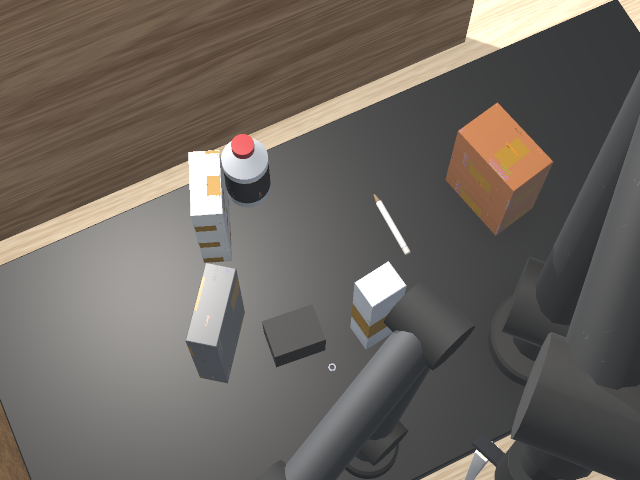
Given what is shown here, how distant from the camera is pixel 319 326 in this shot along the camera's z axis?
144.7cm

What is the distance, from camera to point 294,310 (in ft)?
4.773

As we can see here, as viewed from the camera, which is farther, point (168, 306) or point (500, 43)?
point (500, 43)

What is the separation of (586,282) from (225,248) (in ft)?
2.137

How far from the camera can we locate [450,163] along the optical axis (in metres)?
1.525

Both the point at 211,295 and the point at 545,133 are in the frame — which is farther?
the point at 545,133

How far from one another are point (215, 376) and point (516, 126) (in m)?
0.505

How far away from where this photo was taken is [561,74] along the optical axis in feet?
5.381

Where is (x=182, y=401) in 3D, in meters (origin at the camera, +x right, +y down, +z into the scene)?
(-0.180, 0.211, 1.463)

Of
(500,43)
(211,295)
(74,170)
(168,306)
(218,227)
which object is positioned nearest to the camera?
(211,295)

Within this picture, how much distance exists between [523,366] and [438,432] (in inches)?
5.48

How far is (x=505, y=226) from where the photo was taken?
154.0 cm

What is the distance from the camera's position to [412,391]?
116.1 centimetres

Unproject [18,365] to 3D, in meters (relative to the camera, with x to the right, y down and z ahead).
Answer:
(-0.399, 0.166, 1.480)

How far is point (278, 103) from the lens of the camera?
2.248 metres

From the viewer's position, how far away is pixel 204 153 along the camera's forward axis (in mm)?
1404

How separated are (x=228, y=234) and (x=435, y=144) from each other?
33.5 centimetres
